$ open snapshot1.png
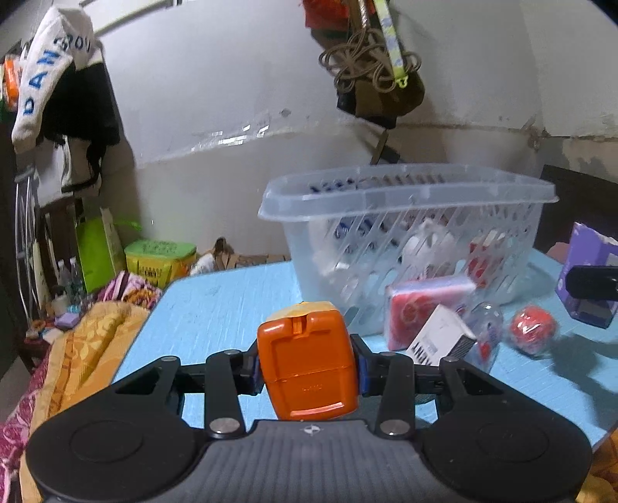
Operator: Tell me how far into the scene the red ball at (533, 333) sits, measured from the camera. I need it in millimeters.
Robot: 168
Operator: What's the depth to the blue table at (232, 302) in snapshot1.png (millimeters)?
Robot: 328
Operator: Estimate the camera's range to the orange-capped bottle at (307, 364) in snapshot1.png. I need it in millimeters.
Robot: 103
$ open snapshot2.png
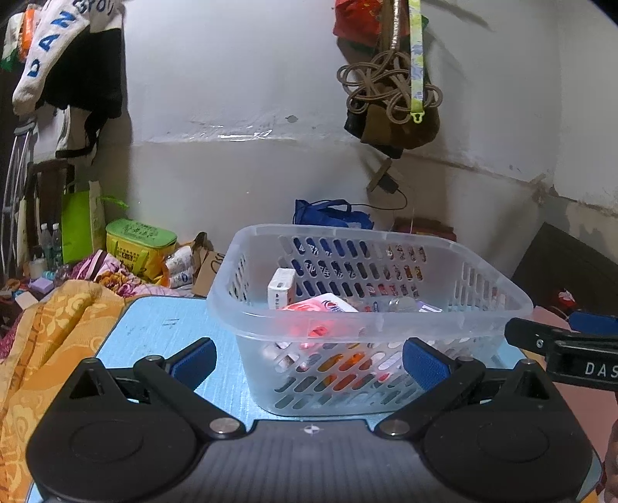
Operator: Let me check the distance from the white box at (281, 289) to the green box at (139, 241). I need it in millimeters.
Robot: 817
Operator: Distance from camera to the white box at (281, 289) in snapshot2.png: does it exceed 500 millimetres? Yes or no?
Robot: No.
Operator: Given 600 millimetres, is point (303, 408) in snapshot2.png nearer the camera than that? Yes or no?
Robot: Yes.
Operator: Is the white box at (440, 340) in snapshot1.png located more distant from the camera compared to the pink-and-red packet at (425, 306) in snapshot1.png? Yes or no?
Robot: No.
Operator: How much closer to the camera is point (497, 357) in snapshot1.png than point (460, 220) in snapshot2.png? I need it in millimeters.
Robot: 822
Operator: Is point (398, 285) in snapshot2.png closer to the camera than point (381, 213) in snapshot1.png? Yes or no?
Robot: No.
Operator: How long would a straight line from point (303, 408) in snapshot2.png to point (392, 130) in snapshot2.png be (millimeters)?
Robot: 708
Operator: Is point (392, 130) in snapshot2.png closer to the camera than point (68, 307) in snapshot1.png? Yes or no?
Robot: Yes.
